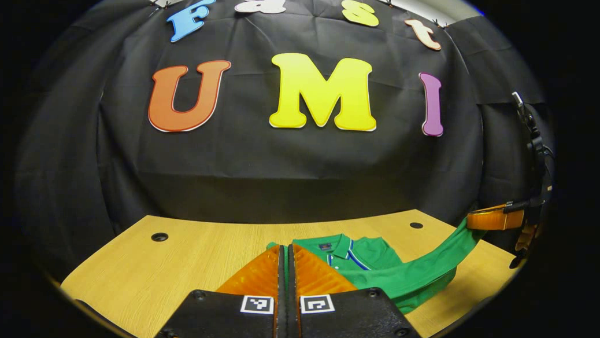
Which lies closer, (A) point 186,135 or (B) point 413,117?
(A) point 186,135

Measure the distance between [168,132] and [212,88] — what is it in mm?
212

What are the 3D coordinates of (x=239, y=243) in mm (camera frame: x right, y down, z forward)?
(-153, 219, 422)

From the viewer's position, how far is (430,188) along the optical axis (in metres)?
0.620

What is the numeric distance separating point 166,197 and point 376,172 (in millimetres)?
696

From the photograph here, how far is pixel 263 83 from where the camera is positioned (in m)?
0.510

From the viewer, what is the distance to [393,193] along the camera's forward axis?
0.593 meters

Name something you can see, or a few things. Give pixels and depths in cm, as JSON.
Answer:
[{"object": "green polo shirt", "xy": [376, 258], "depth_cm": 35.2}, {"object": "wooden table", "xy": [180, 264], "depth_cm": 28.4}]

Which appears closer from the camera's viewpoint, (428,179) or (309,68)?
(309,68)

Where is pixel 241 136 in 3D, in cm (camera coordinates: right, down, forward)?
(-16.9, -10.6, 50.8)

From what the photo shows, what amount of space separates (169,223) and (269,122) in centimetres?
48.0

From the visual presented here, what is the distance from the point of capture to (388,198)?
0.595 metres

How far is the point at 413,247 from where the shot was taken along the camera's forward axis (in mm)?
385

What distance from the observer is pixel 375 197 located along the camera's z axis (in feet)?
1.933

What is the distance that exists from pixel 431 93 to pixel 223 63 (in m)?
0.766

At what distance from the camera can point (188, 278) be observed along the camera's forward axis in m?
0.251

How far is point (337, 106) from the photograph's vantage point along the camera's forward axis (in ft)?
1.738
